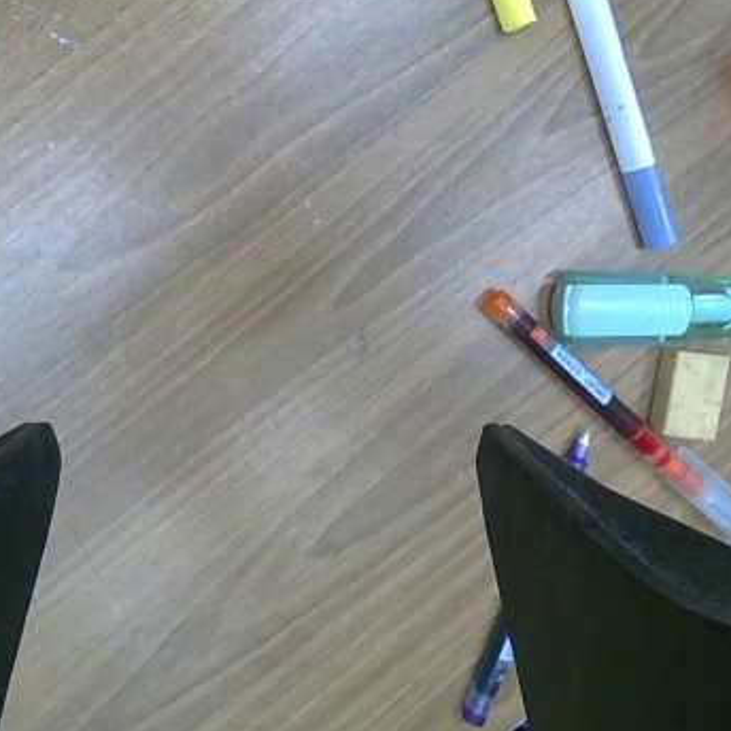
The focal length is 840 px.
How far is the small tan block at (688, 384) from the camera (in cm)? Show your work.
Physical span ≈ 3.4 cm
Edge pixels: (679, 440), (695, 350)
Span in the image = sqrt((695 - 679)^2 + (440 - 350)^2) = 91 px
Depth = focal length * physical span / span in the image = 840 * 3.4 / 91 = 31.4 cm
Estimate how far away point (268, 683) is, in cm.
31.1
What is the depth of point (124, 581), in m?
0.299
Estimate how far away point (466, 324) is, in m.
0.304
